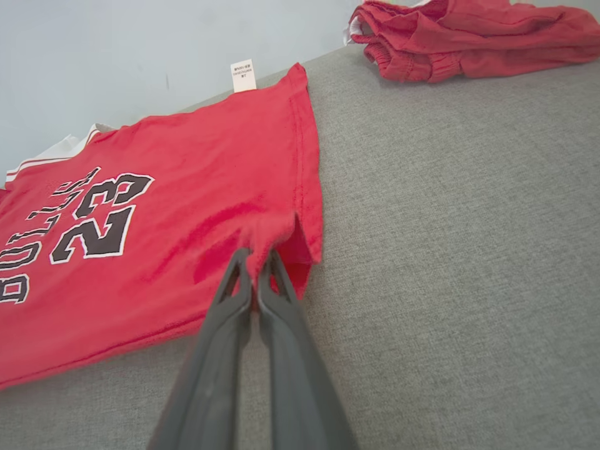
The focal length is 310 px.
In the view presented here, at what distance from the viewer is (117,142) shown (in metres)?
0.342

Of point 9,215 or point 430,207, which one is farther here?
point 9,215

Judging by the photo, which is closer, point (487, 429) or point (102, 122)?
point (487, 429)

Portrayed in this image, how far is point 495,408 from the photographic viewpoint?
11.9 centimetres

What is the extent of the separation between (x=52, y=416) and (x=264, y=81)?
1.218 feet

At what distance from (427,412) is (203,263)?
0.137m

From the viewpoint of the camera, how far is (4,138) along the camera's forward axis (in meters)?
0.536

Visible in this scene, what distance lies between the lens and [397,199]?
193mm

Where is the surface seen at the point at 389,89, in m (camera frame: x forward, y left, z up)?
(0.280, -0.074, 0.115)

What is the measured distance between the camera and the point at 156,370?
0.497 ft

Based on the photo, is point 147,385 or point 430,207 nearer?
point 147,385

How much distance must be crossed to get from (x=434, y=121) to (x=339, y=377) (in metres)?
0.191

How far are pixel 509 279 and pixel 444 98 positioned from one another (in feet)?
0.526

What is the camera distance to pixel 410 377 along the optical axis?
13.1 centimetres

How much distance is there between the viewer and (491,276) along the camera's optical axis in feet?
0.499

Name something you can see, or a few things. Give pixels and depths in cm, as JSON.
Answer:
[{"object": "shorts", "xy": [478, 31], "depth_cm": 23.7}, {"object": "jersey", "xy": [215, 162], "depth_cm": 25.6}]

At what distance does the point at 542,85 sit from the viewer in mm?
242

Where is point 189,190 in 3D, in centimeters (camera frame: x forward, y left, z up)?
(23.7, 8.8, 2.7)
